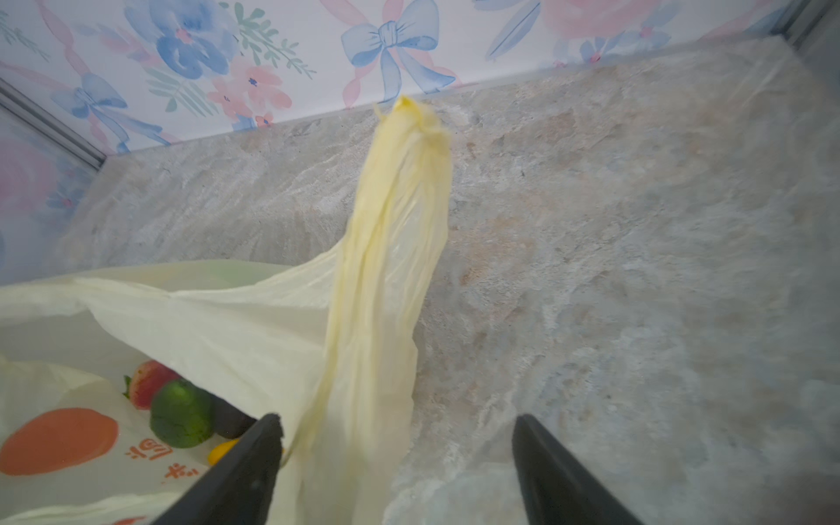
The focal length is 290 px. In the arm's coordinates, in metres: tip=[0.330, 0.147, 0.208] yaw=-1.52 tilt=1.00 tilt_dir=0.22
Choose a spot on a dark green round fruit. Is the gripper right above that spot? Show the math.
Dark green round fruit: at (182, 414)
Spot straight below the gripper: (412, 432)
Error right in the image ≈ -0.238 m
Error up in the image ≈ 0.014 m
Image right, in the arm's axes = (cos(yaw), sin(yaw)) = (cos(-1.52), sin(-1.52)) = (0.051, -0.999)
Image up, in the arm's axes = (-sin(yaw), cos(yaw)) = (0.999, 0.051)
Move = error right · image right + error up · image up = -0.238 · (0.051, -0.999) + 0.014 · (0.999, 0.051) = (0.002, 0.238) m
Goal = tip + move = (0.330, 0.147) + (0.002, 0.238) = (0.332, 0.385) m
Distance to move = √(0.002² + 0.238²) = 0.238 m
Lined up (within 0.02 m)? 0.238 ≥ 0.02, so no
